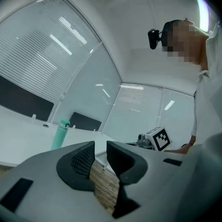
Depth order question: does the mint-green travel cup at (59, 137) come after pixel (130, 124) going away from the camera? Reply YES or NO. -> NO
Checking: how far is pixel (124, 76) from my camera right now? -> Around 198.7 centimetres
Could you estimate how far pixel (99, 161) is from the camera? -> Around 140.8 centimetres
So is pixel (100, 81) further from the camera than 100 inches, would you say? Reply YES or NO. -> NO
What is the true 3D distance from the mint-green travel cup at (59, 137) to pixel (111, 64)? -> Around 162.0 centimetres
